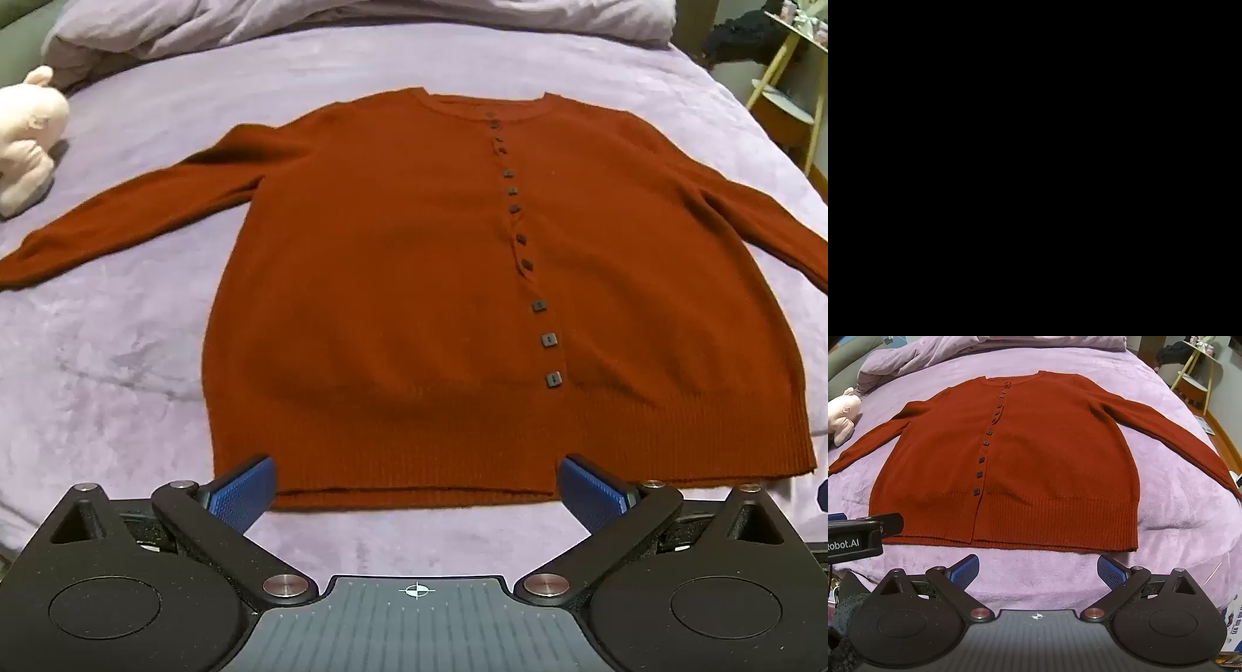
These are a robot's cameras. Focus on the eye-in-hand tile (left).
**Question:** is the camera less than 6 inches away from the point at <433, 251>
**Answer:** No

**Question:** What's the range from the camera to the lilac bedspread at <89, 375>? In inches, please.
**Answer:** ~11.5 inches

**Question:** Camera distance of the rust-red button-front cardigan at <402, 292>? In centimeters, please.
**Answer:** ~32.1 centimeters

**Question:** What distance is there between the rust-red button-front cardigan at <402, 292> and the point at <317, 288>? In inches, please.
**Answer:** ~2.5 inches

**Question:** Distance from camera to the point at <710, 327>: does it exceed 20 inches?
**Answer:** No

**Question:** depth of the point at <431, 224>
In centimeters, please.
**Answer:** ~36.4 centimeters

